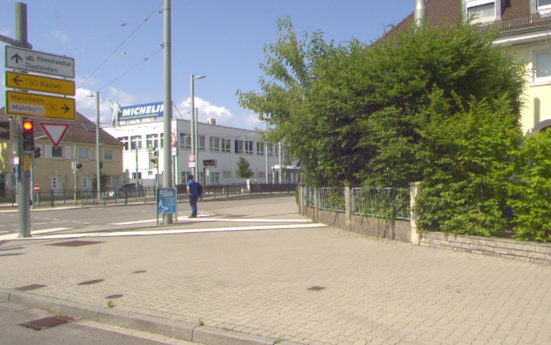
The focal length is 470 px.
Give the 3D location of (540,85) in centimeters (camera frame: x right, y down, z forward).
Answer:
(939, -297, 1579)

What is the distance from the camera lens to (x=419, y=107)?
9.33 metres

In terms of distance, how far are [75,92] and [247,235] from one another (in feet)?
22.8

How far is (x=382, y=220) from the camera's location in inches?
400

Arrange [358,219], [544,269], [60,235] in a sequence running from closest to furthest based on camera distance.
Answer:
[544,269], [358,219], [60,235]

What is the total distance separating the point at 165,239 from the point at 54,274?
4.25 m

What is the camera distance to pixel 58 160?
52.3 metres

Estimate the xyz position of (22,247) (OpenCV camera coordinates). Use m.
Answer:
(-5.68, 1.65, 11.42)

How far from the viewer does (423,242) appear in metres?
9.18

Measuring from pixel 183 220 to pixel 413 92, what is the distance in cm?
1184

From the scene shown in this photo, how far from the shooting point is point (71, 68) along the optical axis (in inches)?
586

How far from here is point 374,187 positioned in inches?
438

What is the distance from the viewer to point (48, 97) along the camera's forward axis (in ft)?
47.3

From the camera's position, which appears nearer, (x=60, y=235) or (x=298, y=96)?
(x=60, y=235)

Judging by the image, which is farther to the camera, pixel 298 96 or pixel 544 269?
pixel 298 96

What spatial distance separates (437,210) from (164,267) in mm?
5166

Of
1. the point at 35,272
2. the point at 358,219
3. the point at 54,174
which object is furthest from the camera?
the point at 54,174

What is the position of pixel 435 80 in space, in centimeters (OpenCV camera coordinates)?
(332, -185, 950)

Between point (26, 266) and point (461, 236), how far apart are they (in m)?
7.75

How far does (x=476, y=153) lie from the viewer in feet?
26.1

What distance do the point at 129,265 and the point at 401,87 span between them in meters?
6.16

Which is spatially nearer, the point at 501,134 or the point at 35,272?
the point at 501,134

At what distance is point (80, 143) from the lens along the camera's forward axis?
179ft
